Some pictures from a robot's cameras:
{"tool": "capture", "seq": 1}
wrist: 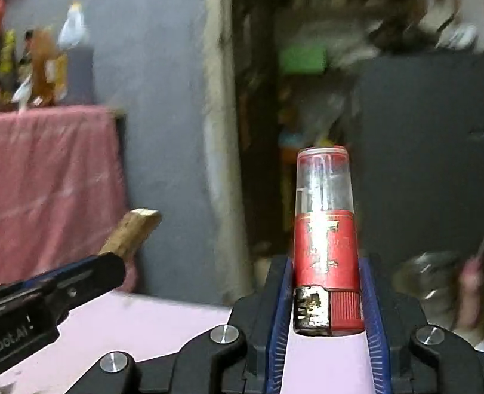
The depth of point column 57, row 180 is 597 mm.
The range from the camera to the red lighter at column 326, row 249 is 124 mm.
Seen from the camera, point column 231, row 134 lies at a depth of 841 mm.
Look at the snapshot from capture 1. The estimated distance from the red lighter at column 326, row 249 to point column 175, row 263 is 823 mm.
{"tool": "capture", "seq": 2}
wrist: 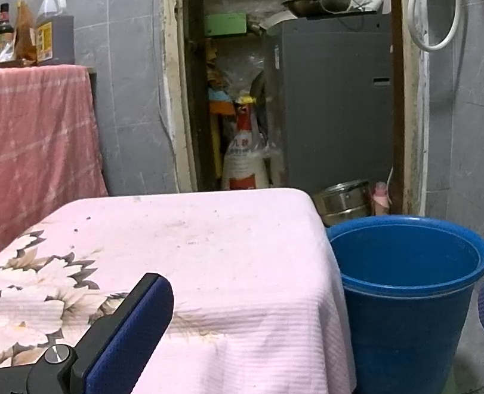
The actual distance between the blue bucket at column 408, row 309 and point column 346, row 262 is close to 212 mm.
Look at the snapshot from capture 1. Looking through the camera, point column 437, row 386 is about 61 mm away.
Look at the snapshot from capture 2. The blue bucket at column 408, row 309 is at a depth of 401 mm.
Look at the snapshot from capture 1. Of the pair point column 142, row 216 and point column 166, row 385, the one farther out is point column 142, row 216.
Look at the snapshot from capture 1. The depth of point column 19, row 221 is 503 mm.
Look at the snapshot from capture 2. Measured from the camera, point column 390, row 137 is 1410 mm away.
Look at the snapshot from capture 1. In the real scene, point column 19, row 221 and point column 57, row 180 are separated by 118 mm, point to point.
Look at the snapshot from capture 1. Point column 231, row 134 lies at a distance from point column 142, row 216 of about 653 mm.
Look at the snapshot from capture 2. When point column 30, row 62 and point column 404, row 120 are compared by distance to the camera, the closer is point column 30, row 62.
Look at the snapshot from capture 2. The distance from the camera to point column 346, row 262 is 610 mm.
